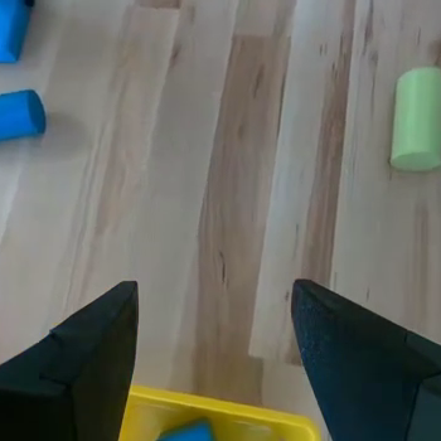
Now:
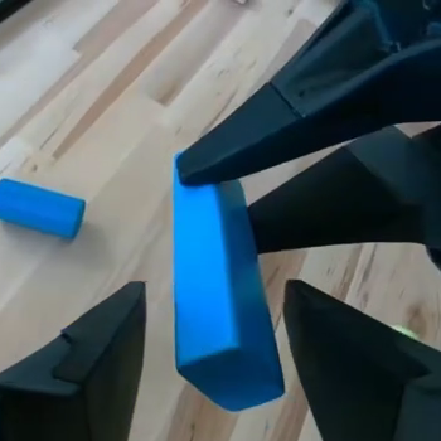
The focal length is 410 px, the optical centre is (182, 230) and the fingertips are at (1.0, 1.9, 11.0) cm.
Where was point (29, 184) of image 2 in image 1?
out of view
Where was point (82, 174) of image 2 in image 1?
[27, 69]
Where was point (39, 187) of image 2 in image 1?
out of view
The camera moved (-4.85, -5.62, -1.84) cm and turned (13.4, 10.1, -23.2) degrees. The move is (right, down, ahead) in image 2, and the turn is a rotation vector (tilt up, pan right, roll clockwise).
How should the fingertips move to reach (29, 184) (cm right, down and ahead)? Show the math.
Same point in image 1: out of view, so can't triangulate
Depth by eye ≈ 30.2 cm
Right of the camera = (x − centre x) × depth / focal length = (29 − 182) × 30.2 / 410 = -11.3 cm
Down from the camera = (y − centre y) × depth / focal length = (184 − 230) × 30.2 / 410 = -3.4 cm
From the fingertips = (right, down, depth) − fingertips = (-11.3, -3.4, 30.2) − (1.0, 1.9, 11.0) = (-12.3, -5.3, 19.2) cm
If I closed now, would that point be between the fingertips? no
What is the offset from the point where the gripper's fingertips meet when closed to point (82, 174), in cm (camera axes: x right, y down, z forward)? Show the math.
Same point in image 1: (27, 69)
Lens distortion: small
Without the rotation = (27, 69) rotated by (-13.4, -10.1, 23.2) degrees = (15, 102)
Shift in y = 102 − 174 = -72 px
Pixels from centre = 102 − 230 = -128 px
Depth = (focal length × move down − pixels from centre × move ahead) / shift = (410 × (-5.62) − (-128) × (-1.84)) / (-72) = (-2304.2 − 235.52) / (-72) = -2539.72 / (-72) = 35.3 cm
Right of the camera = (x − centre x) × depth / focal length = (82 − 182) × 35.3 / 410 = -8.6 cm
Down from the camera = (y − centre y) × depth / focal length = (174 − 230) × 35.3 / 410 = -4.8 cm
From the fingertips = (right, down, depth) − fingertips = (-8.6, -4.8, 35.3) − (1.0, 1.9, 11.0) = (-9.6, -6.7, 24.3) cm
If I closed now, would that point be between the fingertips? no
